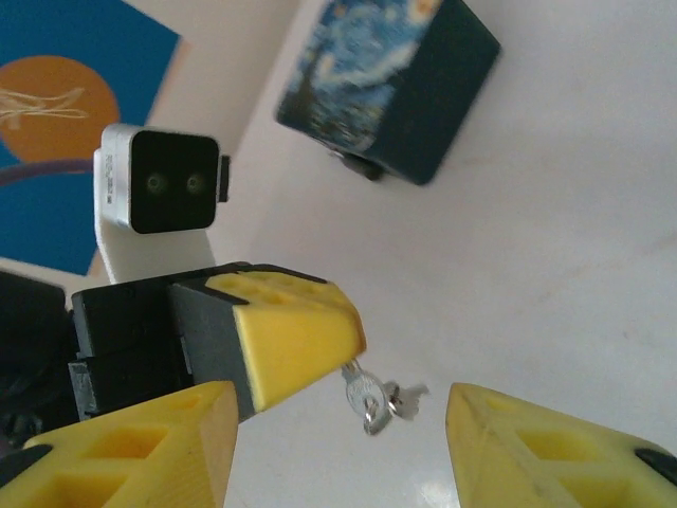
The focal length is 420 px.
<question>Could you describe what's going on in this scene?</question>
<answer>Two robot grippers with yellow fingertips are working over a pale surface, and the one on the left holds a small set of keys. A dark box with a painted picture on it sits nearby. In the top left corner there is a blue area with an orange circle.</answer>
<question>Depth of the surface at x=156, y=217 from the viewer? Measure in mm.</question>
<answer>169mm.</answer>
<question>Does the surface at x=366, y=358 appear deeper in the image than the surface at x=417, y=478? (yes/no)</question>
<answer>Yes.</answer>
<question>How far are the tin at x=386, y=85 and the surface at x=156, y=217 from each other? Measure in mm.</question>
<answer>188mm.</answer>
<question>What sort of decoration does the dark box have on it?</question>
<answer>It has a swirling blue and yellow design that looks like Van Gogh's The Starry Night.</answer>
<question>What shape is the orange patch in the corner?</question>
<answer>It is round, like a circle.</answer>
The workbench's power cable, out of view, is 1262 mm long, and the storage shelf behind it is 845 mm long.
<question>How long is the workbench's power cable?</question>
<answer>1262 mm</answer>
